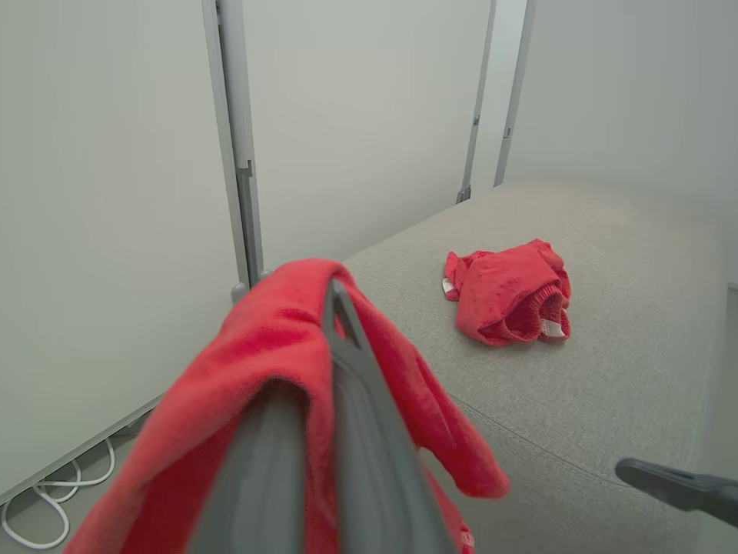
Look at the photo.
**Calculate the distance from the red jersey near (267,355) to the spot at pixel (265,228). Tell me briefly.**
79.2 cm

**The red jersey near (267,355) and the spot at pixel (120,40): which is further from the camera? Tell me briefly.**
That's the spot at pixel (120,40).

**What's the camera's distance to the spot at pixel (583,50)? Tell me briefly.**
Roughly 117.7 cm from the viewpoint.

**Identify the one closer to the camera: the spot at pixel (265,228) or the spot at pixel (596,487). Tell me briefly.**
The closer one is the spot at pixel (596,487).

